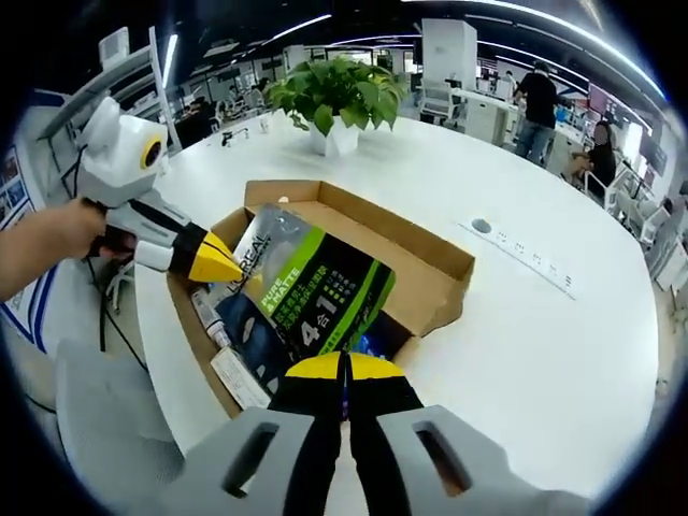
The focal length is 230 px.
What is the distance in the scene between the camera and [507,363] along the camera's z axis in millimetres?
201

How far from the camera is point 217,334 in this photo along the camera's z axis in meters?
0.236

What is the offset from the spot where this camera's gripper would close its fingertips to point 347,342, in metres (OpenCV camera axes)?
(-0.009, -0.001, 0.004)

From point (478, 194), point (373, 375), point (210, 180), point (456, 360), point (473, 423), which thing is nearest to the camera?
point (373, 375)

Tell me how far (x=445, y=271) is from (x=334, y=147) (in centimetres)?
47.7

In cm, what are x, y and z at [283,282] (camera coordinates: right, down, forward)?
(-4.6, 2.1, 16.3)

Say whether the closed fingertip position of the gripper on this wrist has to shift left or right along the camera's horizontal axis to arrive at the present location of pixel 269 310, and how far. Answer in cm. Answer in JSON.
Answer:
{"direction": "left", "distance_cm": 6.8}

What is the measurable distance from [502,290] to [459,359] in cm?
13.2

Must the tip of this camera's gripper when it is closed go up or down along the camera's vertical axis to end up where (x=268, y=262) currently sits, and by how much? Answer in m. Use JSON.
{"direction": "up", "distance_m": 0.048}

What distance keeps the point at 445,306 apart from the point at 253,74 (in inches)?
276.53

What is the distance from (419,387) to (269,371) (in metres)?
0.163

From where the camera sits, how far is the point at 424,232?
0.979 ft

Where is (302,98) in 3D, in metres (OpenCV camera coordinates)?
(-0.105, -0.388, 0.462)

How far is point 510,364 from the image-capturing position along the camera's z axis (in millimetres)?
200

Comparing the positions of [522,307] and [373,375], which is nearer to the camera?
[373,375]

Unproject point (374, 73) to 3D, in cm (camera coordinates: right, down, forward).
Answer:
(7.6, -45.8, 43.8)

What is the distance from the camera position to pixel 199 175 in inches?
27.02

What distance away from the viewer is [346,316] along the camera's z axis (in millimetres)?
141

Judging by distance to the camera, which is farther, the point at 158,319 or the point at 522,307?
the point at 158,319

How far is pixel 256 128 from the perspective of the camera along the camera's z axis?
1.056 meters

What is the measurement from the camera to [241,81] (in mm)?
4366

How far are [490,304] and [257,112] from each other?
19.604 ft

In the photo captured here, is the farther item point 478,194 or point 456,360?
point 478,194

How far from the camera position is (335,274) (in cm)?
14.8

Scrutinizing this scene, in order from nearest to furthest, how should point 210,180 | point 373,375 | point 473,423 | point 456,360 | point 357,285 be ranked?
point 373,375, point 357,285, point 473,423, point 456,360, point 210,180

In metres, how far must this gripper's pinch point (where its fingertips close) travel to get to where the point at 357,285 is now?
0.038

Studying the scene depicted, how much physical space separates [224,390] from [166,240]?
5.40 inches
